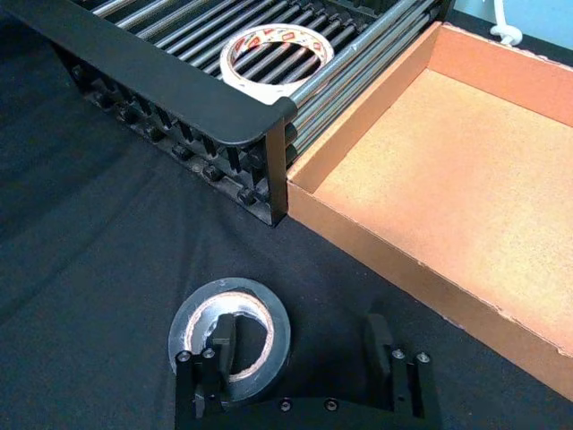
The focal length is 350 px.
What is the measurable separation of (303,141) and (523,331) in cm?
14.4

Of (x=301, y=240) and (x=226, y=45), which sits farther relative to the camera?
(x=226, y=45)

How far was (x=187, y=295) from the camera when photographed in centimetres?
20.5

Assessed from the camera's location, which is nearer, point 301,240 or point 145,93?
point 145,93

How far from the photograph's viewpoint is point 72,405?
0.18 meters

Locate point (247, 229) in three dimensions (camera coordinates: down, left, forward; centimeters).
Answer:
(0.6, 2.6, 22.7)

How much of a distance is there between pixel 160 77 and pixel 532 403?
24.4 centimetres

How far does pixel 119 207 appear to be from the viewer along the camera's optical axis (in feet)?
0.79

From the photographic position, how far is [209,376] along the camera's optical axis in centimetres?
14.8

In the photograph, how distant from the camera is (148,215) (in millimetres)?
236

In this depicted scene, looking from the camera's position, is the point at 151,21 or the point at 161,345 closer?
the point at 161,345

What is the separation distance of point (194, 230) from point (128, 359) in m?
0.08

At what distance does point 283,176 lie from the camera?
19.5cm

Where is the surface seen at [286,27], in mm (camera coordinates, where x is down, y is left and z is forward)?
(-168, 1, 305)

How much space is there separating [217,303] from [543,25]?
384 mm

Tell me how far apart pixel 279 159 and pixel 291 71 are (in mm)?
160

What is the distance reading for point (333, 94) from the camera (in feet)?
0.68

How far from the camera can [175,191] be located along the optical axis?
24.6 cm

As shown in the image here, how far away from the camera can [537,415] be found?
16.7cm

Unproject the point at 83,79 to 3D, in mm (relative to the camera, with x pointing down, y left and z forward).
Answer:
(-115, 167, 285)

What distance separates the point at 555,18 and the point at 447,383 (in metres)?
0.34

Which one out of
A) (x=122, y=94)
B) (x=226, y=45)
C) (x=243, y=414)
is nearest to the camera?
(x=243, y=414)

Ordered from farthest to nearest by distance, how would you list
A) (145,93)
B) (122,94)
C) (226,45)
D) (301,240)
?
(226,45) > (122,94) > (301,240) > (145,93)
